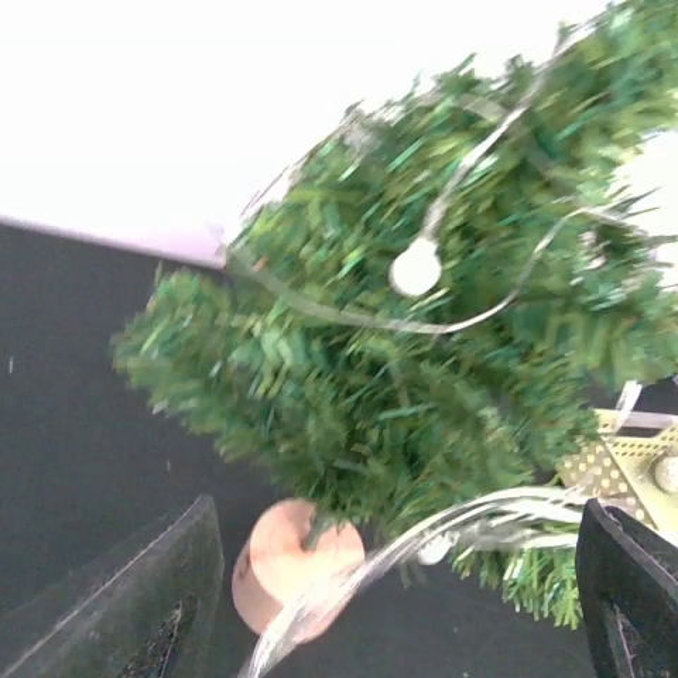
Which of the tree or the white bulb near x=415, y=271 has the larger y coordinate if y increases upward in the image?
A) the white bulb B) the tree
A
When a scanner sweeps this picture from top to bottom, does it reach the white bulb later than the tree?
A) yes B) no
B
